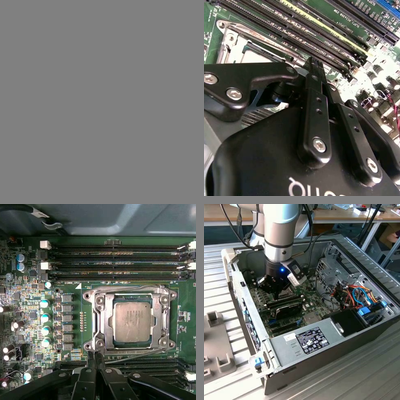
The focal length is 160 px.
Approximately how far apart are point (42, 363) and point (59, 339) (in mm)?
33

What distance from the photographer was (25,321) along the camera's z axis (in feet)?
0.559

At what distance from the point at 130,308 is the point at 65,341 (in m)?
0.079

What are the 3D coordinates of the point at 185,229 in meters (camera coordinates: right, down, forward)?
(0.086, -0.072, 0.166)

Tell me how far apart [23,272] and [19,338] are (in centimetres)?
7.2

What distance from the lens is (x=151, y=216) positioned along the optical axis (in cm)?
13.8

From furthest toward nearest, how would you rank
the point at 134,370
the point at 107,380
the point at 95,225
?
the point at 134,370 > the point at 95,225 > the point at 107,380

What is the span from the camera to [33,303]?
0.170m

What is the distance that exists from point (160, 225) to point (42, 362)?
0.185 metres

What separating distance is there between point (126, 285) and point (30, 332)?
117 millimetres

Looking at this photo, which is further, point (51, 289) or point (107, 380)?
point (51, 289)

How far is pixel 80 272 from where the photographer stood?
0.173 m

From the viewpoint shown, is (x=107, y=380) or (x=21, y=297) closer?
(x=107, y=380)

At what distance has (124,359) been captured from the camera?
182mm

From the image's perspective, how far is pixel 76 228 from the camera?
0.163 m

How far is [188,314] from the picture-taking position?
0.622 feet

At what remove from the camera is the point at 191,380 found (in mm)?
178

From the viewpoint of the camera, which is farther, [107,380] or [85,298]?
[85,298]

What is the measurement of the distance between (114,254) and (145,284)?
0.155 ft

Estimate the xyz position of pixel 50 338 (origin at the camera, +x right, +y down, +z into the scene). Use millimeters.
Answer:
(-53, 40, 173)

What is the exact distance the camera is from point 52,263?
0.522 feet

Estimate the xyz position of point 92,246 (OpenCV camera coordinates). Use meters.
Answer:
(-0.006, -0.059, 0.172)

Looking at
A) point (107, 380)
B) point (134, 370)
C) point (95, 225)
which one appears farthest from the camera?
point (134, 370)
